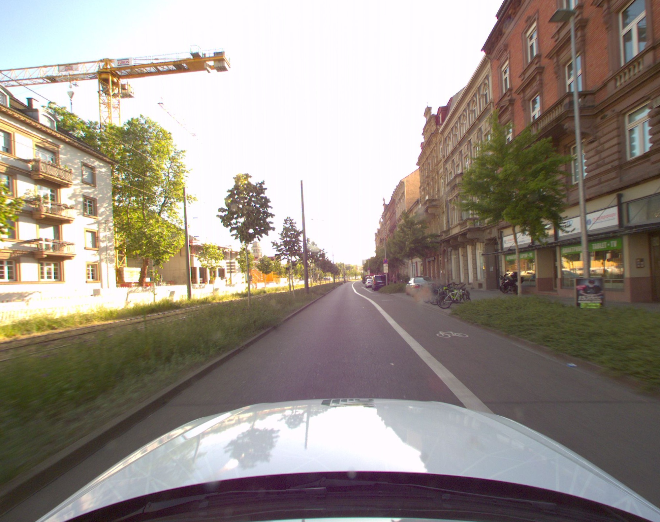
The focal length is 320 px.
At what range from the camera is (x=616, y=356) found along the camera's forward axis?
178 inches

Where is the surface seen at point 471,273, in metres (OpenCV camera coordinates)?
(12.40, 1.06, 27.28)

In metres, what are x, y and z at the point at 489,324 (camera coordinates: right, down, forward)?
(4.56, 1.78, 8.84)

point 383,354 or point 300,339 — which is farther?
point 300,339

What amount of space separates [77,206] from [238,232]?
93.1 feet

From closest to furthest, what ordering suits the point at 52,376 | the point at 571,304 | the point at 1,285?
1. the point at 52,376
2. the point at 571,304
3. the point at 1,285

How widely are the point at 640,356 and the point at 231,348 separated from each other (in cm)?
706

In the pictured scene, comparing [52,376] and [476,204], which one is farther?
[476,204]

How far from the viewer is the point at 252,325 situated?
9032mm

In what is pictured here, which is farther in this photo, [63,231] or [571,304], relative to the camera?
[63,231]

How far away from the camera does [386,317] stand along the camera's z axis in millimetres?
12471

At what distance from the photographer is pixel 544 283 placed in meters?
17.2

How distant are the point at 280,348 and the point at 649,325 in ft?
22.9

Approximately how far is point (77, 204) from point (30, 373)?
34344mm

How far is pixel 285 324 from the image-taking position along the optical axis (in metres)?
10.2

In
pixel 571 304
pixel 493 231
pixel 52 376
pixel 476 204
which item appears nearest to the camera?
pixel 52 376

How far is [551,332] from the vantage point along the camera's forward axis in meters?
6.15

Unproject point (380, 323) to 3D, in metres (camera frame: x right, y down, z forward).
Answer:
(1.77, 2.13, 10.93)

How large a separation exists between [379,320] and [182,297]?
21765 millimetres

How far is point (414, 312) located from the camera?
45.2 ft

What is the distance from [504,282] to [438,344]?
14570 mm

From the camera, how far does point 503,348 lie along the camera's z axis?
6.61 metres

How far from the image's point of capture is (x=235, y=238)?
41.0 ft
